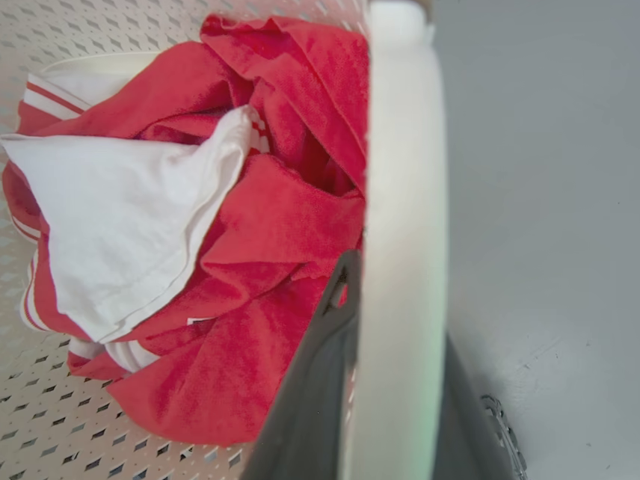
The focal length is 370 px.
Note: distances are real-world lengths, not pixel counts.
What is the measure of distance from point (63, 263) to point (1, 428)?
4.07 inches

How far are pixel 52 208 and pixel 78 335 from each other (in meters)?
0.068

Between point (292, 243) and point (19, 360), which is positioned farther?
point (19, 360)

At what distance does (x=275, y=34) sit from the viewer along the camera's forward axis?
17.8 cm

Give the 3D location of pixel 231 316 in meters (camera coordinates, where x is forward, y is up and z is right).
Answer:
(0.187, -0.038, -0.043)

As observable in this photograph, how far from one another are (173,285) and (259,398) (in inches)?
2.72

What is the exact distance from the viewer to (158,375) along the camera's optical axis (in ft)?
0.632

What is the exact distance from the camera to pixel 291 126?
0.578 ft

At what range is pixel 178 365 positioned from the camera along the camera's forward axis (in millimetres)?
192

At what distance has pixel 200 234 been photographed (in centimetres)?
18.2

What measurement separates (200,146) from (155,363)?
11.2 cm

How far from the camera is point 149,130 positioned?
0.683 ft

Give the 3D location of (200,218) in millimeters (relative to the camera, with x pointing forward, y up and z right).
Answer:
(183, 10, -57)

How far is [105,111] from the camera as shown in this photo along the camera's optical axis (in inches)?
8.42

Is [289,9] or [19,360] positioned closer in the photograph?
[289,9]

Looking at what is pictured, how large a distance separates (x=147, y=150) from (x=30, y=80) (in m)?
0.112

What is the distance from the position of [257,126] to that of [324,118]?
0.036 metres

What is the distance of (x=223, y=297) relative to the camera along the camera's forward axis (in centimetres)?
18.4

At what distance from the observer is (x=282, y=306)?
0.606 ft

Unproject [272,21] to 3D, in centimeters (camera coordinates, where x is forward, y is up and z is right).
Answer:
(17.8, 10.5, -2.3)
